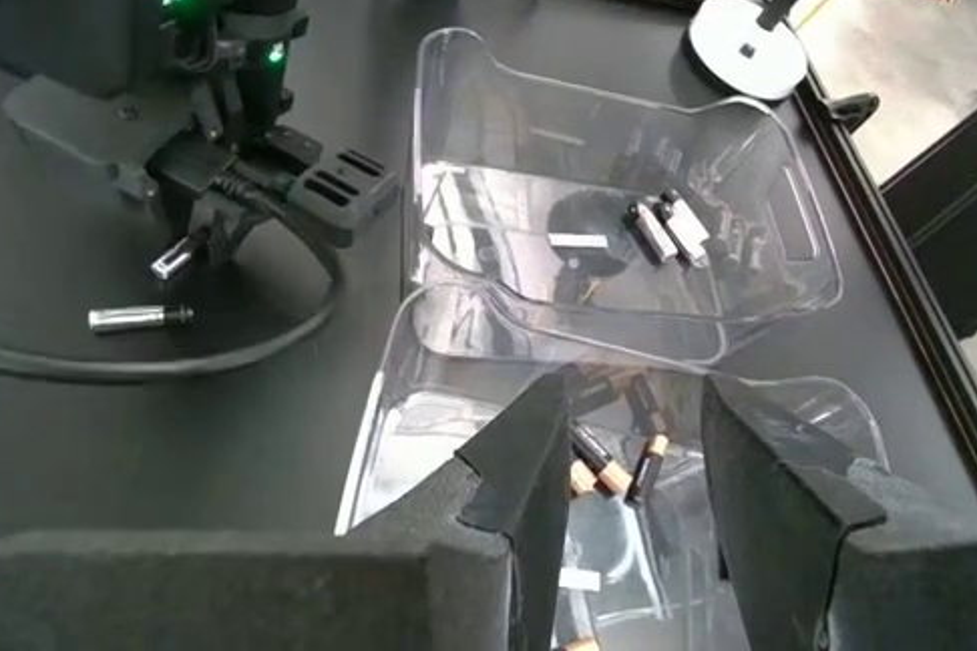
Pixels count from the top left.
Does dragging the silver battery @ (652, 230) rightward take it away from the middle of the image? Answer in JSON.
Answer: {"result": "yes"}
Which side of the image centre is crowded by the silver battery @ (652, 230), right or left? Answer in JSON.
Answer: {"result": "right"}
